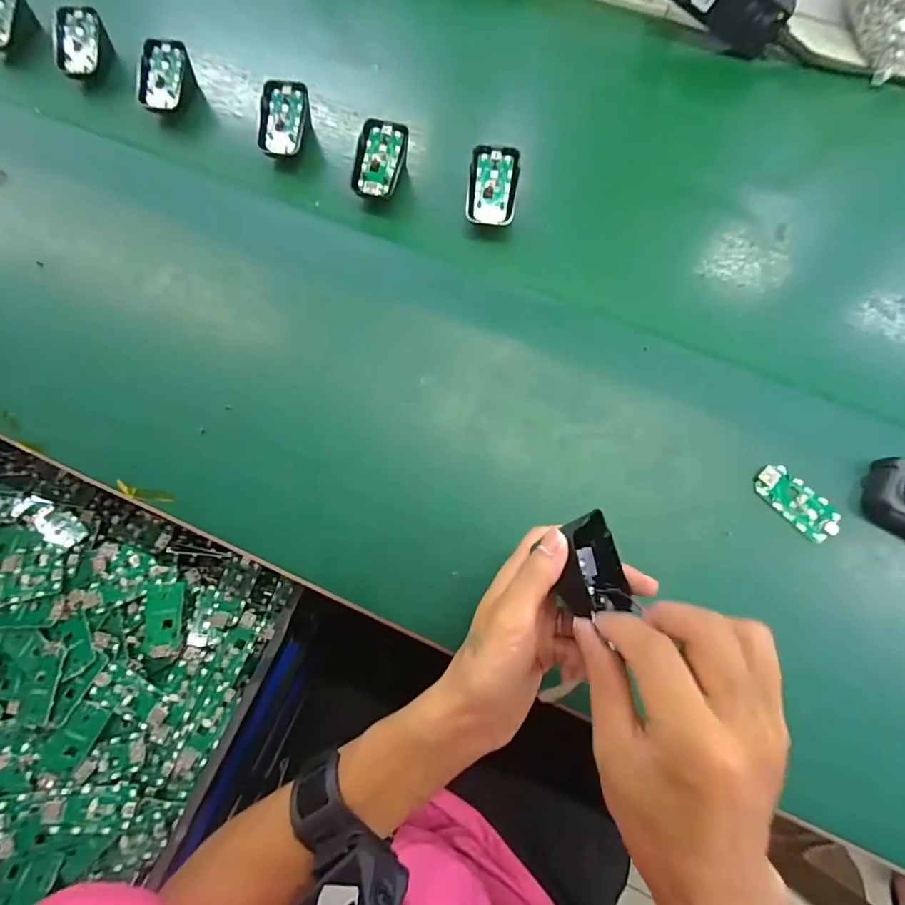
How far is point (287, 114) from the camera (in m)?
0.465
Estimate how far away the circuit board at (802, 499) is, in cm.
37.0
